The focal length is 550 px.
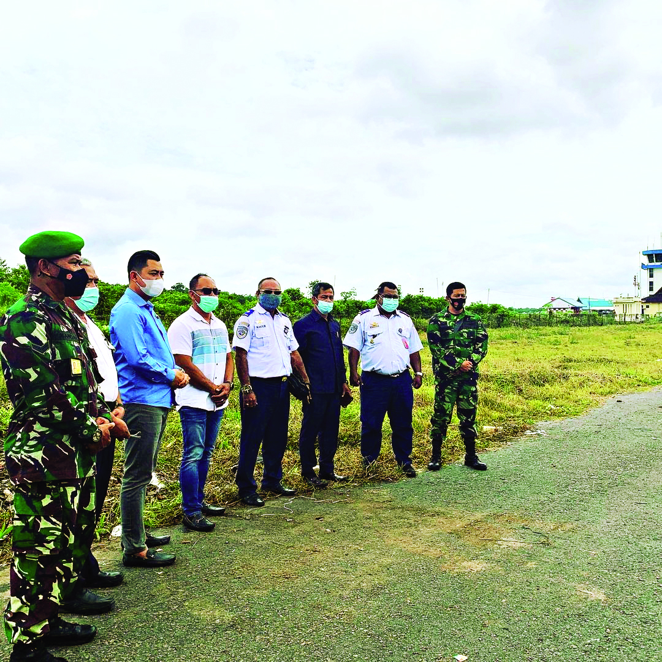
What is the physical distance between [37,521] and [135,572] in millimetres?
1123

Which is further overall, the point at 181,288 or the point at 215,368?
the point at 181,288

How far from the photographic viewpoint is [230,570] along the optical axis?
3324 mm

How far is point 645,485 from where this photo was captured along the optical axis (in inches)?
197

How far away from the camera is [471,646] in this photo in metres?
2.48

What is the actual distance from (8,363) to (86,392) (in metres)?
0.36

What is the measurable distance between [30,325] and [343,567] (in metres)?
2.24

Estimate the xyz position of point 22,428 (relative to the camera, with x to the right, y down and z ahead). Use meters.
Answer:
(-1.36, 0.43, 2.42)

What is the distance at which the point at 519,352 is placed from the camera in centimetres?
1894

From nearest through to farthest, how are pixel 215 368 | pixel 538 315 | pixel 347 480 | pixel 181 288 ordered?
1. pixel 215 368
2. pixel 347 480
3. pixel 181 288
4. pixel 538 315

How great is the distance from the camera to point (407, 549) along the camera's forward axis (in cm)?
363

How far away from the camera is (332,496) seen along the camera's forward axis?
486cm

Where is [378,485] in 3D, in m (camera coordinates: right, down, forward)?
(0.45, 1.46, 5.20)

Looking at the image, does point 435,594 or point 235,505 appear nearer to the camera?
point 435,594

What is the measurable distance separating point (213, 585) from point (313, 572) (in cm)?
59

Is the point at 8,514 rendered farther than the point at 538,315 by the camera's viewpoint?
No

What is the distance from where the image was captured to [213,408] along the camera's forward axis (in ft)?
13.6

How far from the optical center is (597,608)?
9.20ft

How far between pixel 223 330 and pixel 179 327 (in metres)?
0.36

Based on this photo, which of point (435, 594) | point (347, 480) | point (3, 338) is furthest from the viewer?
point (347, 480)

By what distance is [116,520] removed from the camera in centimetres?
419

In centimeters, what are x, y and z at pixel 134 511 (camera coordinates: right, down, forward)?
(-121, 111, 338)

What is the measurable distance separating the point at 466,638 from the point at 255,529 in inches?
74.6
